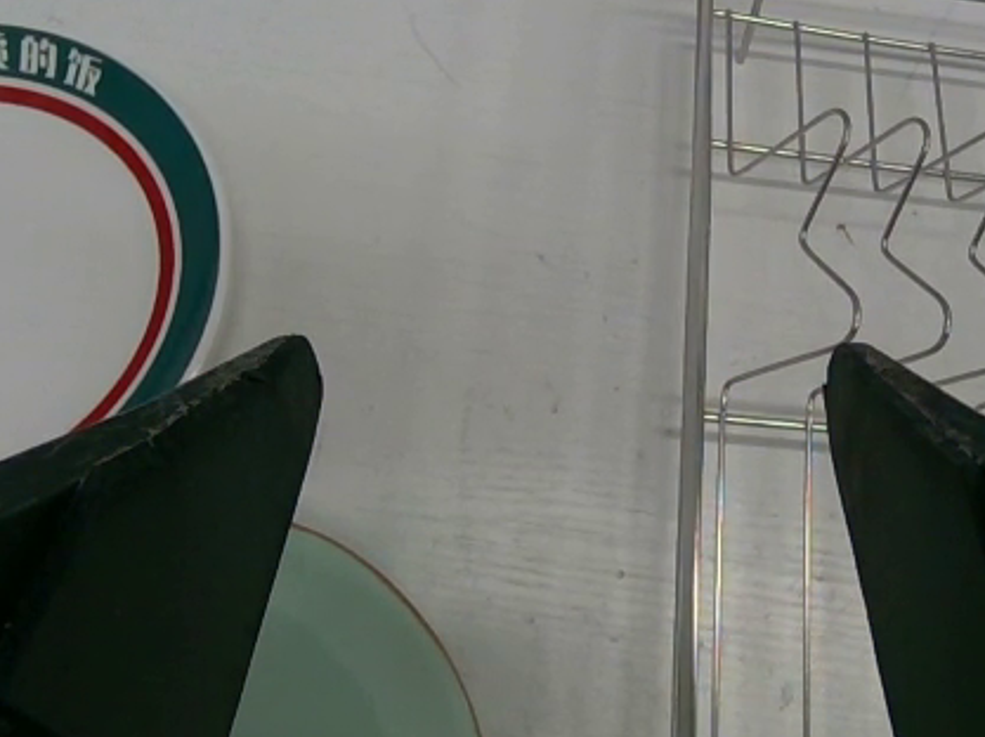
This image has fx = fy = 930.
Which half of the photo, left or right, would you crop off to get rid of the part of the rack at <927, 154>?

right

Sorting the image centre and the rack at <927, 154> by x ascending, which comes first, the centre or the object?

the centre

